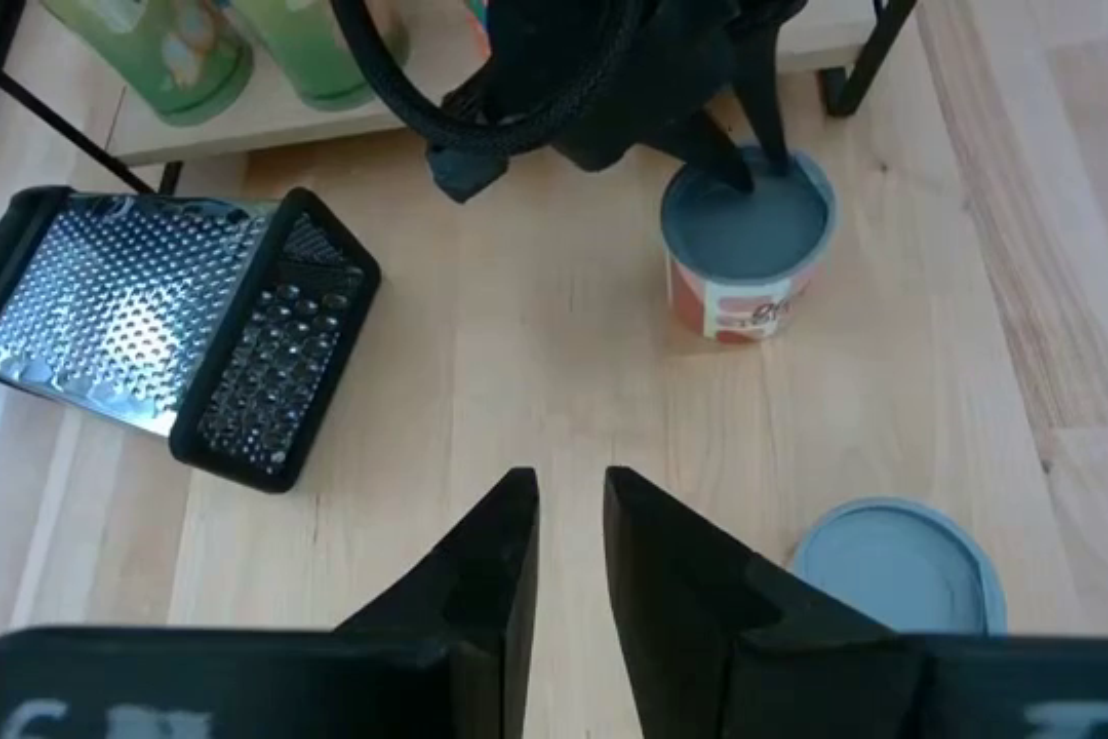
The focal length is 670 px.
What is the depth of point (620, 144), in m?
0.171
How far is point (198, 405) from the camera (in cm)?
26.1
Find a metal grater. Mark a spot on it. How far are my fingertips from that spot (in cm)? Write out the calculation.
Where the fingertips would meet: at (566, 492), depth ≈ 11.0 cm
Metal grater: at (103, 327), depth ≈ 30.3 cm
Forward = object depth − fingertip depth = 30.3 − 11.0 = 19.3 cm
Right of the fingertips ≈ -19.4 cm
Down from the fingertips ≈ -4.1 cm
Total distance = √(forward² + right² + down²) = √(19.3² + (-19.4)² + (-4.1)²) = 27.7 cm
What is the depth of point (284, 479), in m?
0.316
